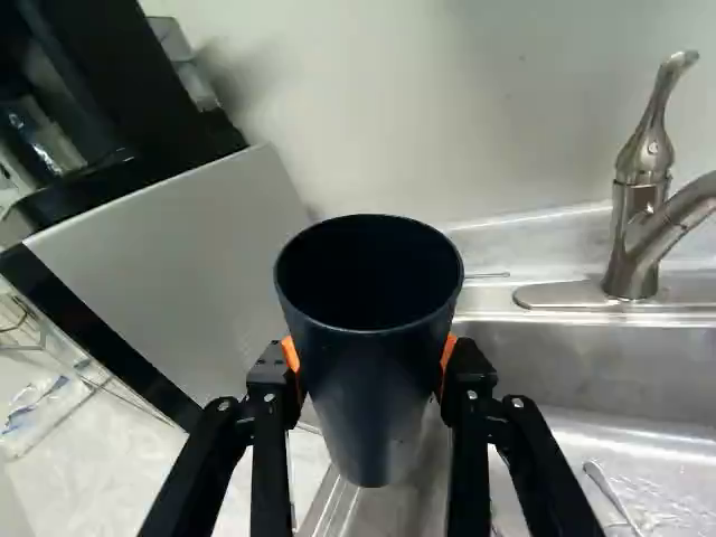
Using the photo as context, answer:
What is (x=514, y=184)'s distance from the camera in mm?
416

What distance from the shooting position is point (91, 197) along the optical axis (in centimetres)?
28.0

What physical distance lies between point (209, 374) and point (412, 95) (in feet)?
1.602

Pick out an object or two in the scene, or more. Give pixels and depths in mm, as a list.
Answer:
- faucet (640, 224): 268 mm
- thin metal utensil (612, 492): 343 mm

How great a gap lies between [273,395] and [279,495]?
0.041m

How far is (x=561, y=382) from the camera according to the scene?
39.5 cm

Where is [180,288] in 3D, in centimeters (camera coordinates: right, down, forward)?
(-22.8, 1.2, 32.4)

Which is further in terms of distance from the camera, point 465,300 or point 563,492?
point 465,300

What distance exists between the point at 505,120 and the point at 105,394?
93.1cm

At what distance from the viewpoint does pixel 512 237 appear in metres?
0.439

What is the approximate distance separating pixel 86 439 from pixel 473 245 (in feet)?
2.601

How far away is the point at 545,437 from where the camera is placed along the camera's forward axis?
102 millimetres

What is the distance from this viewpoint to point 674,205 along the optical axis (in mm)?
223

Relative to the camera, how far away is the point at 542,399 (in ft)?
1.383

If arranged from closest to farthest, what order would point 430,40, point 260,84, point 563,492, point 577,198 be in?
point 563,492 < point 430,40 < point 577,198 < point 260,84

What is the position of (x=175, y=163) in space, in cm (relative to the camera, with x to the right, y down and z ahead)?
(-25.7, -15.3, 35.2)

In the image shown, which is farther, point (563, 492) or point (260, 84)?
point (260, 84)

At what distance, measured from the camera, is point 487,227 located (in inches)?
17.62
